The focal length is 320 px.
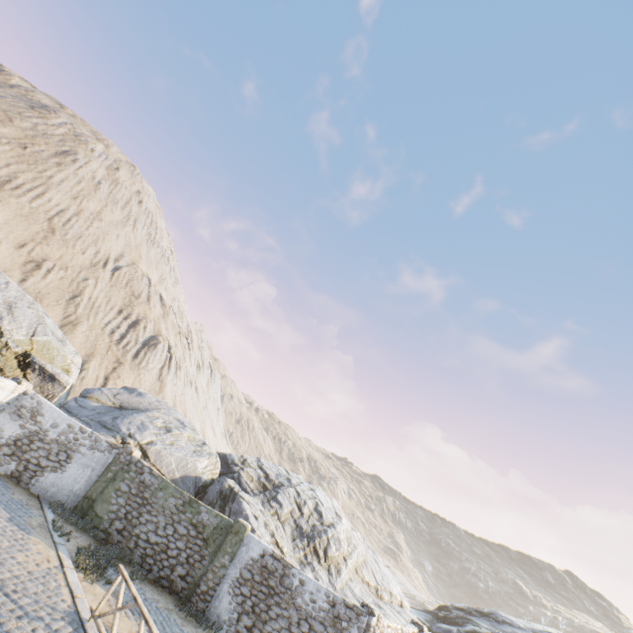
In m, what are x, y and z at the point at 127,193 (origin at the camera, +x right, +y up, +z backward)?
(-40.32, 26.21, -67.38)

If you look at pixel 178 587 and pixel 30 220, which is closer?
pixel 178 587

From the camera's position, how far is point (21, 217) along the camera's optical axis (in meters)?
38.5

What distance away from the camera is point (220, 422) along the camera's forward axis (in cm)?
7912

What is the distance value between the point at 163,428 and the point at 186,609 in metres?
9.27

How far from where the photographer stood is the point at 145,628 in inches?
372

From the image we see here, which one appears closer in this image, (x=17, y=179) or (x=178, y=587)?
(x=178, y=587)

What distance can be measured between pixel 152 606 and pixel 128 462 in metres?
5.77

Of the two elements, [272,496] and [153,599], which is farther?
[272,496]

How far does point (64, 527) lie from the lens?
1156cm

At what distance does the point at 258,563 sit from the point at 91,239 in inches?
2095

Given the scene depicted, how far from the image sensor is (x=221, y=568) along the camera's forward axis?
12477 mm

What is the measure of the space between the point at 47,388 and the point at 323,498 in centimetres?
2102

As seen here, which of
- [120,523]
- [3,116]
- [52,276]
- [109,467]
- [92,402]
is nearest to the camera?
[120,523]

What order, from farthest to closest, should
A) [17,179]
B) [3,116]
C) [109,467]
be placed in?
[3,116] → [17,179] → [109,467]

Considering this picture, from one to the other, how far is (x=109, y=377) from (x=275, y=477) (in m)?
23.2

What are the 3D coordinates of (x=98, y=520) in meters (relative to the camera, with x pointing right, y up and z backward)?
(-9.15, -8.57, -13.28)

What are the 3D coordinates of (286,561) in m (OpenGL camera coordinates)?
(-1.22, -9.89, -12.79)

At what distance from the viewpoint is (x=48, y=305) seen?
34.7 meters

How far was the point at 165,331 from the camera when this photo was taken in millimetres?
52219

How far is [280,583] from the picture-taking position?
1241 centimetres

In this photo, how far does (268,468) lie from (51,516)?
15158mm

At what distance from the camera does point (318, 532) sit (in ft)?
65.7
